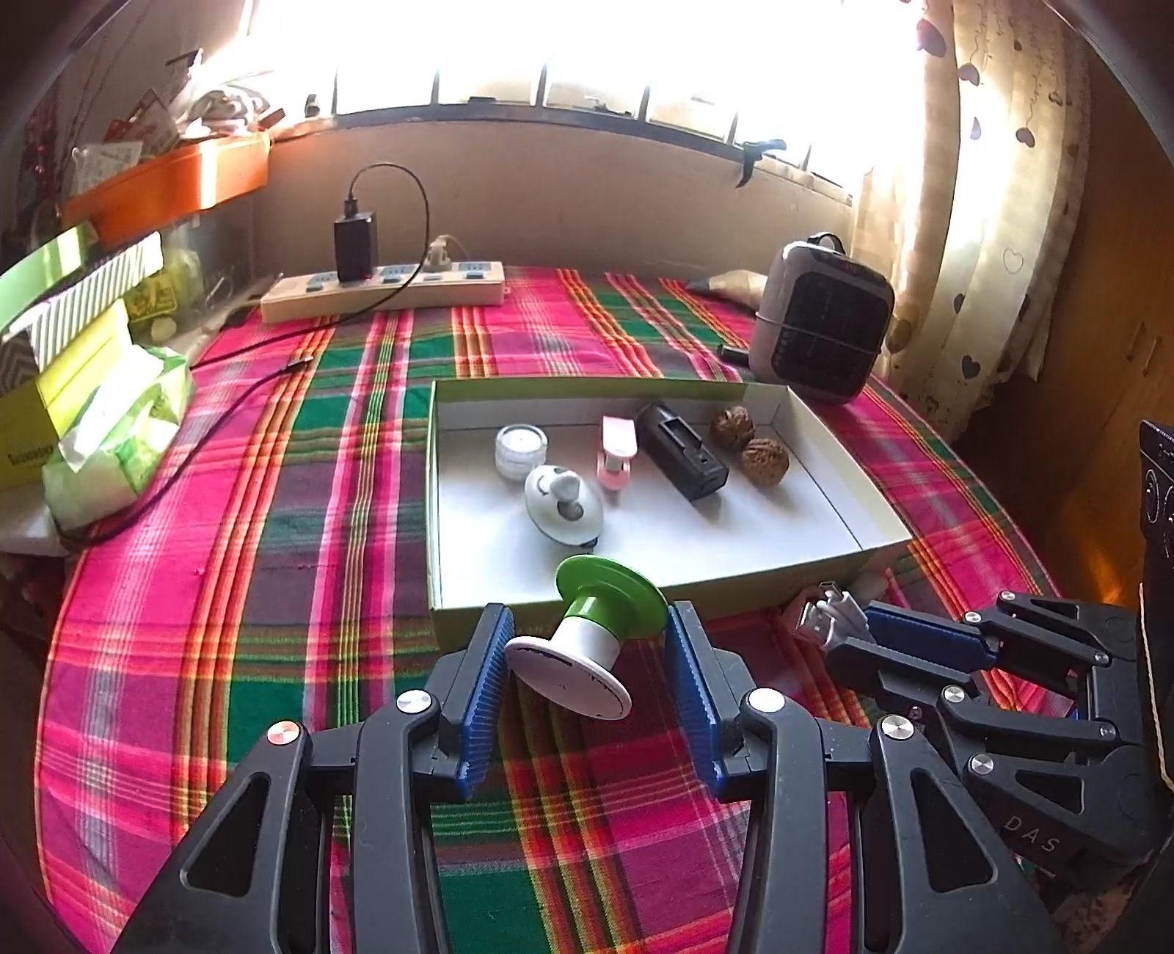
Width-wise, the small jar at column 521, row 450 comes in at 27mm.
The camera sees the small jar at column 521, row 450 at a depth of 225mm.
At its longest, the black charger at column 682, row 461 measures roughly 65mm.
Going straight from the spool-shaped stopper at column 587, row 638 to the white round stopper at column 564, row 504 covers 102mm.
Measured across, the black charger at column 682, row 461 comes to 29mm.
